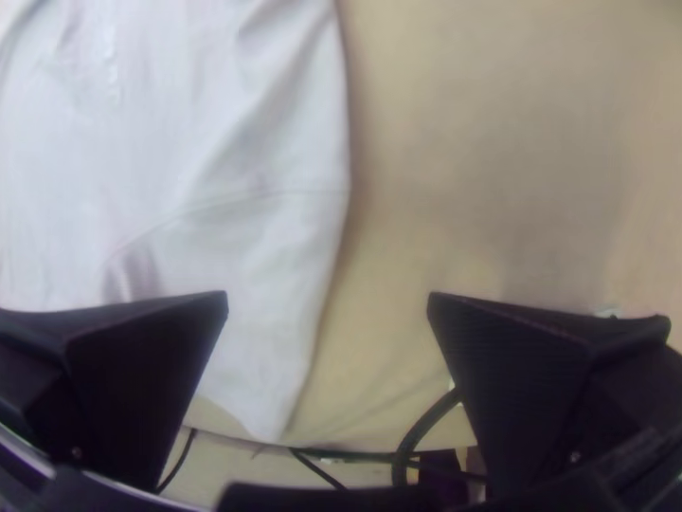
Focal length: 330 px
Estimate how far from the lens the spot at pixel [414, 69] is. 12.7 cm.
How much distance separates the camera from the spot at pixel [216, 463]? 25.0 cm.
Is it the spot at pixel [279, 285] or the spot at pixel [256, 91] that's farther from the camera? The spot at pixel [279, 285].
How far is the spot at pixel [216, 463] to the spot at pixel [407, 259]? 26.6 cm.
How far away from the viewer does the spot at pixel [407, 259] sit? 15.9 cm.
